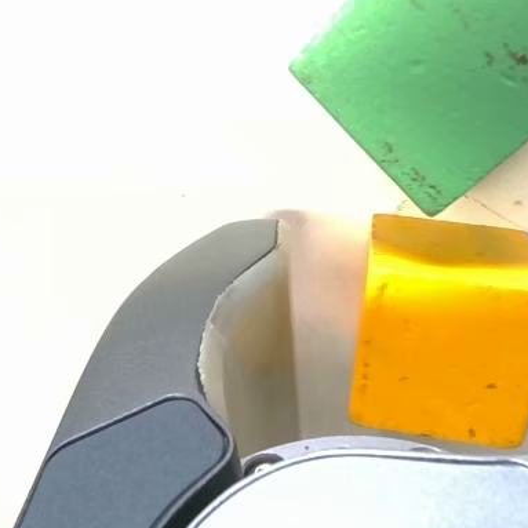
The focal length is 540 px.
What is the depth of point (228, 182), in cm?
15.0
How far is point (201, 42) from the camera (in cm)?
13.7
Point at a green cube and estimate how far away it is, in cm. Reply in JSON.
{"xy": [455, 54], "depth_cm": 9.3}
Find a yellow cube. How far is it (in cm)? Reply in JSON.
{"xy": [463, 309], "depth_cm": 11.1}
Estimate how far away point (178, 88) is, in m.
0.142
